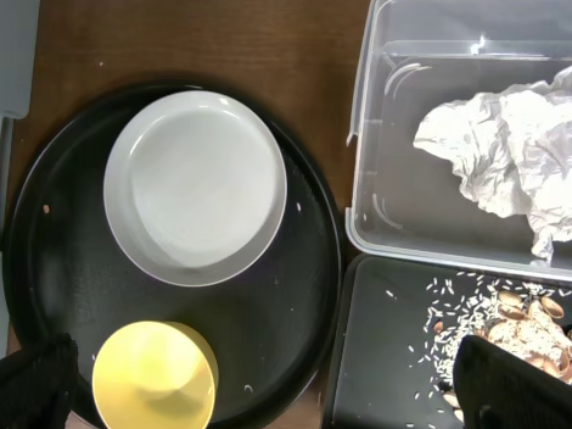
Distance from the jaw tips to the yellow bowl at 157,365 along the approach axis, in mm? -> 221 mm
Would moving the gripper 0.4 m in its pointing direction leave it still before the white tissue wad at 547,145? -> No
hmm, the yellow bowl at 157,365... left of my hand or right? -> Left
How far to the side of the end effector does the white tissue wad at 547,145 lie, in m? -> 0.215 m right
